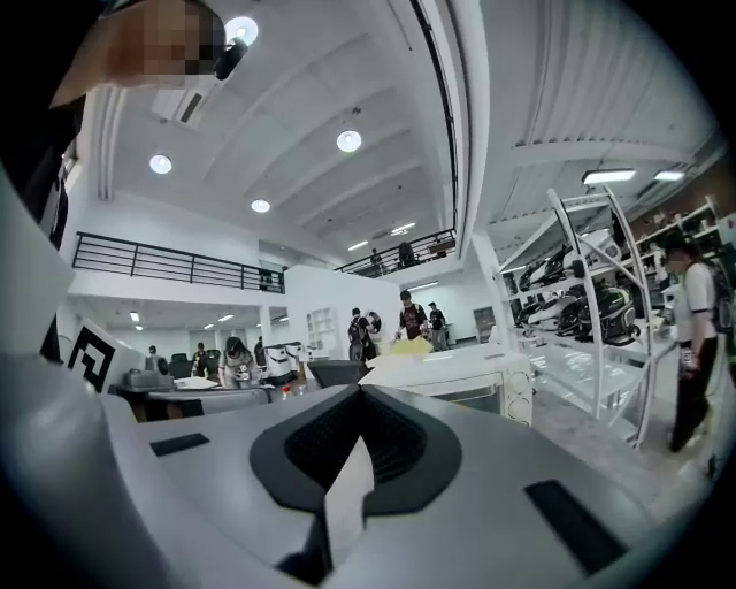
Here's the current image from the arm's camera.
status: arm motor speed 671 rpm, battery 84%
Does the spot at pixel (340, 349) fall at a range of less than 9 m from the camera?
yes
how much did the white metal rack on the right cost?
can't tell from a photo
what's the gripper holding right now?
it doesn't look like it's holding anything.
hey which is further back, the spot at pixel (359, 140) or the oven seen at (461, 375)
the spot at pixel (359, 140)
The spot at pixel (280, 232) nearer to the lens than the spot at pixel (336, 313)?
no
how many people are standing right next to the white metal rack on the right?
there's one person standing there.
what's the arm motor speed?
671 rpm
